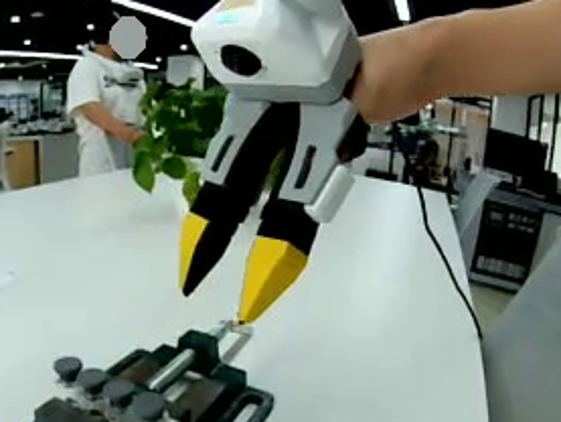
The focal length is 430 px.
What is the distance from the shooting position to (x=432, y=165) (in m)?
4.899

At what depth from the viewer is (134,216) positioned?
0.880 m

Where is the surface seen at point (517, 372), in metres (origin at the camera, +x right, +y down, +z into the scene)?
(0.242, 0.140, 0.358)

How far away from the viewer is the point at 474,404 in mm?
344

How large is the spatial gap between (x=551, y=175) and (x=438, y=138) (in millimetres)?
2497

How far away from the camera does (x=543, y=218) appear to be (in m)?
2.574

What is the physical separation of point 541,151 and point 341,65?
345.4cm

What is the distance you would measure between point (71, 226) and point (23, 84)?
6.294m

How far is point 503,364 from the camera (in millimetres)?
393

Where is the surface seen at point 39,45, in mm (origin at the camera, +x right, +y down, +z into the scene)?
(-3519, -2795, 5612)

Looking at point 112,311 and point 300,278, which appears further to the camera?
point 300,278

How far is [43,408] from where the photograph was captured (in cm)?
21.0

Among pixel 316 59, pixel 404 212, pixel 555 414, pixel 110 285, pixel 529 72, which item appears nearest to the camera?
pixel 316 59

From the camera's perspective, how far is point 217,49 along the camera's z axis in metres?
0.214

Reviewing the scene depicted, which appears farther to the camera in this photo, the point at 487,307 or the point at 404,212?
the point at 487,307

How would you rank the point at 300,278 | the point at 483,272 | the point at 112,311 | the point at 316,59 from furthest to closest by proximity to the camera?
the point at 483,272
the point at 300,278
the point at 112,311
the point at 316,59

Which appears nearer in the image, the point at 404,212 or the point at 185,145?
the point at 185,145

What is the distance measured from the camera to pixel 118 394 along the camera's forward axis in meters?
0.213

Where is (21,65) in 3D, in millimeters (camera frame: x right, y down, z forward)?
(-3803, -2486, 5548)

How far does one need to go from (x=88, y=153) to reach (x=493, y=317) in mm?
2363

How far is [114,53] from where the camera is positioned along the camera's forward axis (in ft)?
5.561

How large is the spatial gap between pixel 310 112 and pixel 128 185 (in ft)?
3.679

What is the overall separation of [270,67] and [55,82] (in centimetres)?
689.8
